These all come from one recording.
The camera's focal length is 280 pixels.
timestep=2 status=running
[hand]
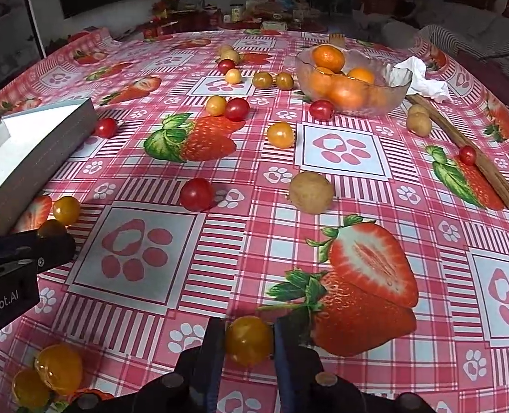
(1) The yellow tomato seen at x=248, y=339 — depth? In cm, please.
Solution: around 10.4 centimetres
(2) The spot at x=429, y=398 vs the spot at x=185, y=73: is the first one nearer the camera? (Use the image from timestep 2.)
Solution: yes
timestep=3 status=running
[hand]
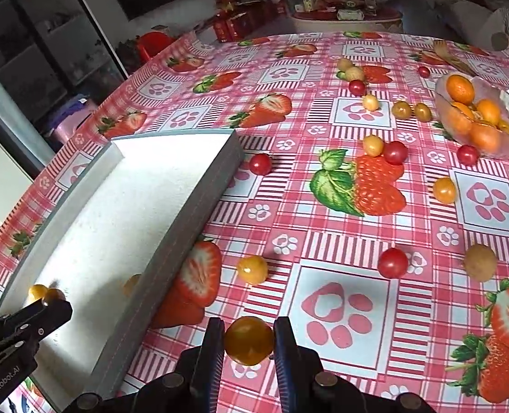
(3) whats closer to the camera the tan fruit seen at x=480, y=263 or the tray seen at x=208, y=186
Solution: the tan fruit
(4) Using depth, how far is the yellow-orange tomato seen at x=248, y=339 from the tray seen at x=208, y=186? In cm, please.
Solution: around 15.4 centimetres
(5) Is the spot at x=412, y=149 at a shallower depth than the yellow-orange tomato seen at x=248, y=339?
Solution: no
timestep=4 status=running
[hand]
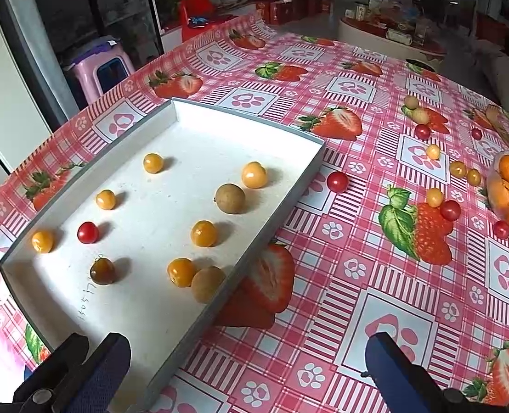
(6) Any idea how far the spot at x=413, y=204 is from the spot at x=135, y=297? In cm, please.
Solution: around 27.5 centimetres
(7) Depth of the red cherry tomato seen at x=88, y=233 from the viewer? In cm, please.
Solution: around 22.5 centimetres
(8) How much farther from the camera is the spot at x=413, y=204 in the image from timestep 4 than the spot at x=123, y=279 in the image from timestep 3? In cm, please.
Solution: 3.6 centimetres
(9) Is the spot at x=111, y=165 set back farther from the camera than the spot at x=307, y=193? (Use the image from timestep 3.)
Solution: yes
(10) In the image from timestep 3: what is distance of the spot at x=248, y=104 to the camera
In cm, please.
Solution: around 37.6 centimetres
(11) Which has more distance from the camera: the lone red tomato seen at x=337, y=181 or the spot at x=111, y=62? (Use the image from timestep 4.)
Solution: the spot at x=111, y=62
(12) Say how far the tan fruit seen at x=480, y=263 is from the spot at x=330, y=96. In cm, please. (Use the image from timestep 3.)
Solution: around 27.2 centimetres
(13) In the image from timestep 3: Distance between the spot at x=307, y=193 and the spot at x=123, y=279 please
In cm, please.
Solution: around 17.7 centimetres
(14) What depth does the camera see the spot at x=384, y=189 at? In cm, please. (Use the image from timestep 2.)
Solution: around 18.8 centimetres
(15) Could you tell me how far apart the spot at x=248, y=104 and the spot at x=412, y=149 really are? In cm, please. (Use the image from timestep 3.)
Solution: around 22.3 centimetres
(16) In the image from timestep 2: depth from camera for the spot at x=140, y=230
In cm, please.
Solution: around 16.4 centimetres
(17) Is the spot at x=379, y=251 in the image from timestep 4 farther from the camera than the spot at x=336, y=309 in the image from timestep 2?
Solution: yes
